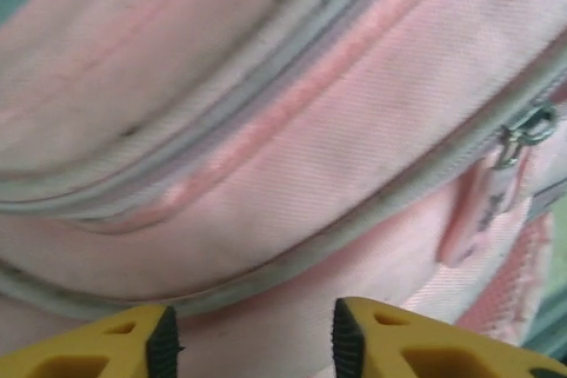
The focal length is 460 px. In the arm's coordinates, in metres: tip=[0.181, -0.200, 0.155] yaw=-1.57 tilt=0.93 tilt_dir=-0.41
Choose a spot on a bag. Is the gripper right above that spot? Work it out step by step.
Bag: pixel (240, 99)
Where the gripper would land: (212, 321)
Offset right in the image ≈ -0.015 m, after correcting for the viewing angle (in raw pixels, the point is right of the landing spot)
Offset up in the image ≈ 0.037 m
Image right, in the arm's axes = (cos(yaw), sin(yaw)) = (cos(-1.57), sin(-1.57)) = (0.001, -1.000)
Image up, in the arm's axes = (-sin(yaw), cos(yaw)) = (1.000, 0.001)
Move = offset right · image right + offset up · image up = -0.015 · (0.001, -1.000) + 0.037 · (1.000, 0.001) = (0.037, 0.015) m
Goal = tip + move = (0.181, -0.200) + (0.037, 0.015) = (0.218, -0.185) m
Distance to move = √(0.037² + 0.015²) = 0.040 m
Lined up (within 0.02 m)? 0.040 ≥ 0.02, so no
